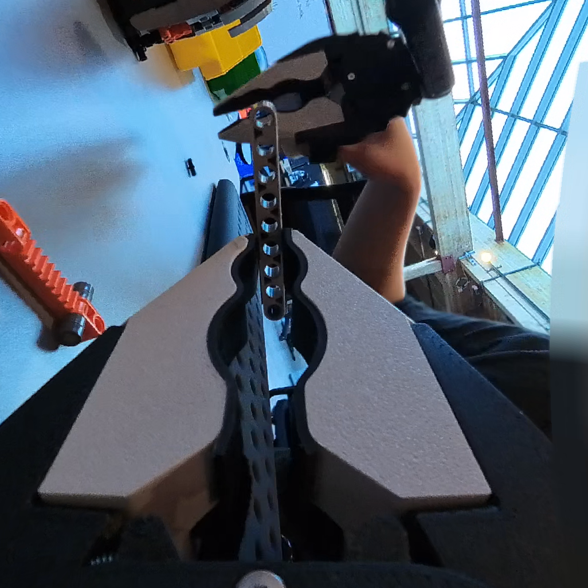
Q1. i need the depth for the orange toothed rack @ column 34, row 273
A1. 132 mm

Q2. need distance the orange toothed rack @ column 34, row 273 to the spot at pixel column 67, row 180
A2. 65 mm

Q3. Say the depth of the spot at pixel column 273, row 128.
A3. 130 mm

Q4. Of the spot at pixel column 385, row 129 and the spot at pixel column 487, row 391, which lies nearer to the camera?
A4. The spot at pixel column 487, row 391

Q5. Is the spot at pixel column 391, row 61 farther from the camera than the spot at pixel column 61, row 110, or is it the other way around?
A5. The spot at pixel column 391, row 61

